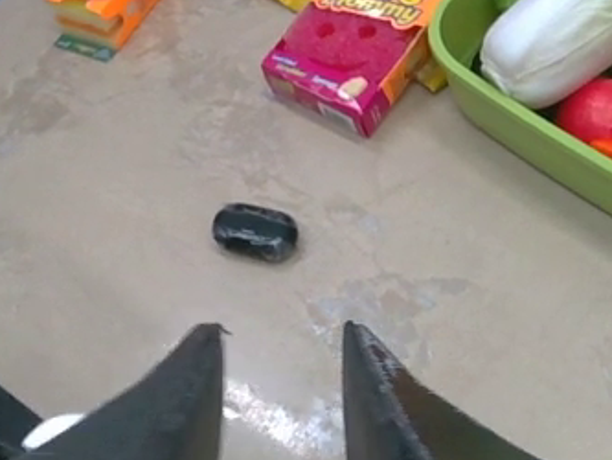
1. Please report the distance between the lens and the surface at column 326, row 379. Answer in a sentence.
The camera's distance to the surface at column 326, row 379 comes out to 49.4 centimetres.
2. Give me the depth of the surface at column 147, row 236. Answer in a sentence.
The surface at column 147, row 236 lies at roughly 57.6 centimetres from the camera.
3. 20 centimetres — is the surface at column 181, row 440 closer than that to the camera? (yes/no)
yes
4. Not the pixel distance, the real one: how far is the surface at column 89, row 135 from the surface at column 326, row 379? Answer in a sentence.
The Euclidean distance from the surface at column 89, row 135 to the surface at column 326, row 379 measures 31.5 centimetres.
5. The surface at column 217, row 6 is it farther from camera than the surface at column 476, row 10? (yes/no)
yes
